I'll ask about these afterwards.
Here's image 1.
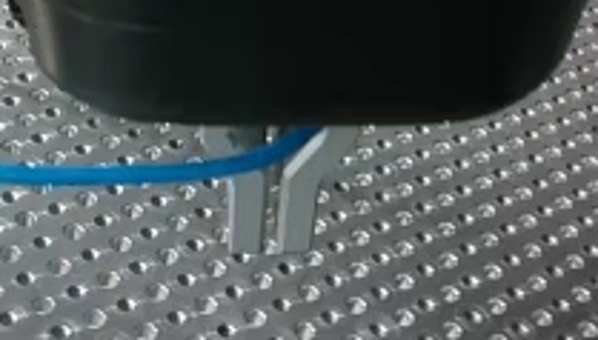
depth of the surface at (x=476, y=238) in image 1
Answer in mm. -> roughly 413mm
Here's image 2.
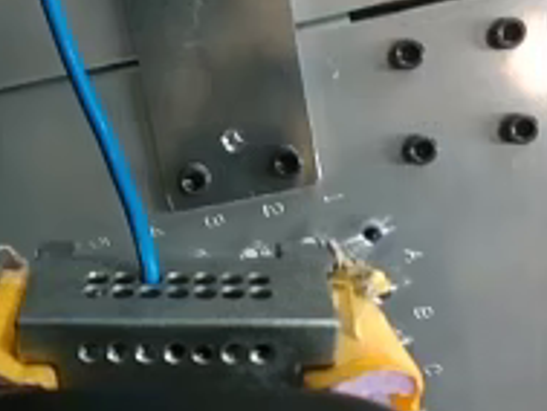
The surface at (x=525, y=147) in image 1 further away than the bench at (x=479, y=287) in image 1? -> yes
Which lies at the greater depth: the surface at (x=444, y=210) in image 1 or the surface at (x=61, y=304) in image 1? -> the surface at (x=444, y=210) in image 1
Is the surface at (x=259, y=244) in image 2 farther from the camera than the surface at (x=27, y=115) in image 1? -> no
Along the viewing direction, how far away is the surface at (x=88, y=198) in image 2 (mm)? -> roughly 292mm
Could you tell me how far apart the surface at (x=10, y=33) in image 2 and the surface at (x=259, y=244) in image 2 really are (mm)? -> roughly 109mm
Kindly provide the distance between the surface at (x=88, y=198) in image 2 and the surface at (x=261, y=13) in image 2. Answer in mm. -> roughly 84mm
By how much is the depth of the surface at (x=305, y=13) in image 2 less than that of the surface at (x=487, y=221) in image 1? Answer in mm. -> 126mm
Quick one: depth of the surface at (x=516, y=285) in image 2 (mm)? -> roughly 314mm
